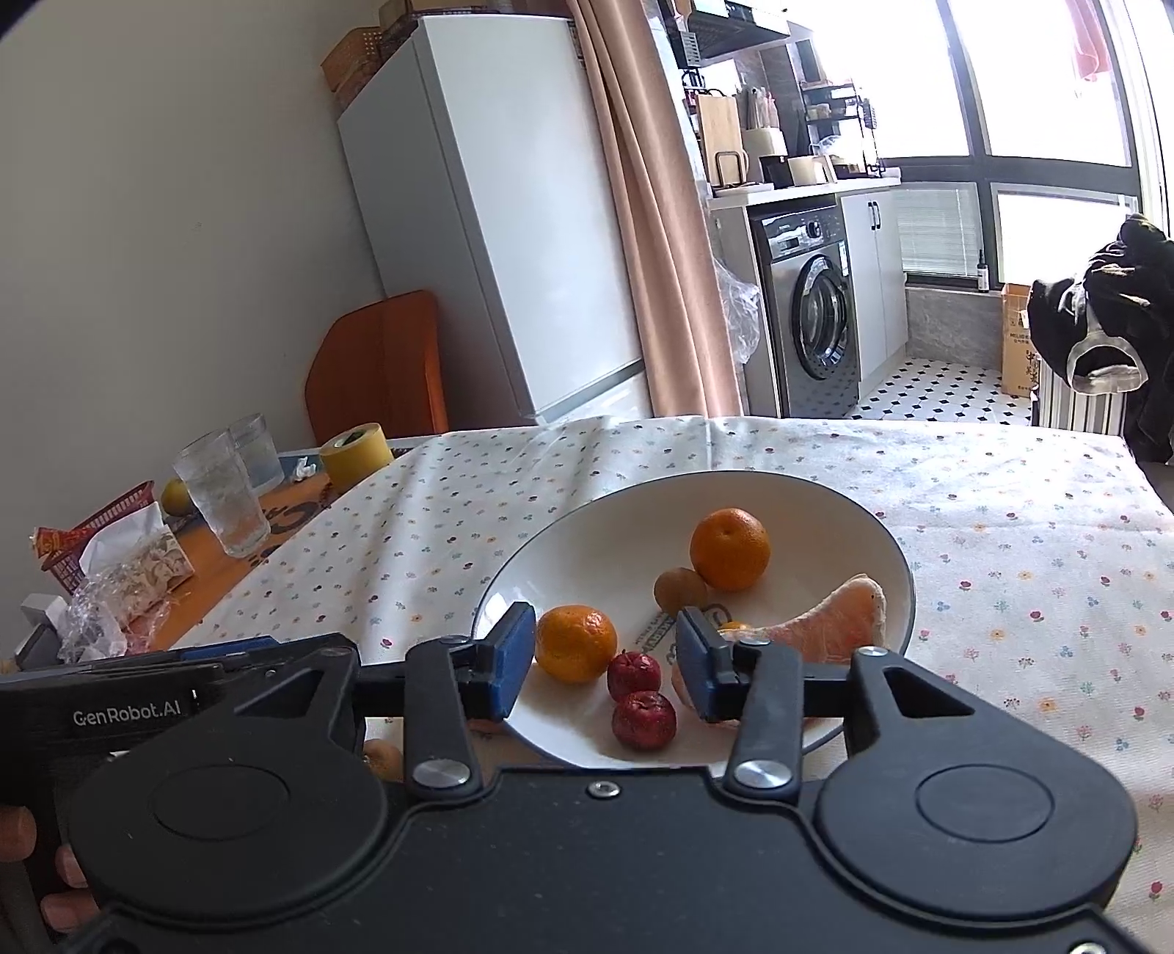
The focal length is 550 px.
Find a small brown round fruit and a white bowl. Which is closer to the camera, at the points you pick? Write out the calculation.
Small brown round fruit: at (679, 588), depth ≈ 26.9 cm
White bowl: at (605, 555), depth ≈ 31.5 cm
Depths: 26.9 < 31.5
Closer to the camera: small brown round fruit
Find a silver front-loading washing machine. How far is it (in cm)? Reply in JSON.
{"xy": [805, 365], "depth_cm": 170.6}
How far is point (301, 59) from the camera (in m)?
0.950
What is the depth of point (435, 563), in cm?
38.5
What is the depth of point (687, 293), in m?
1.215
